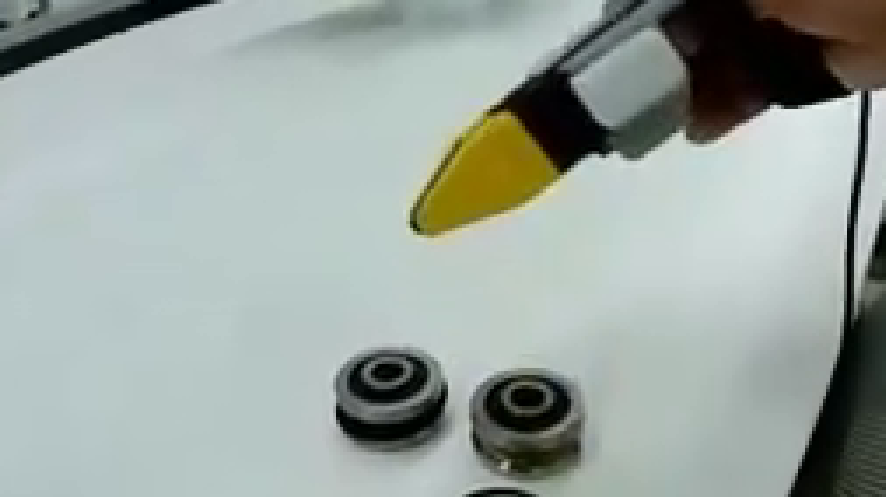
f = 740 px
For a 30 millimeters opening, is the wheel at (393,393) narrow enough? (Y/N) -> N.
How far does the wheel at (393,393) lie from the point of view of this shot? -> 27.0 centimeters.
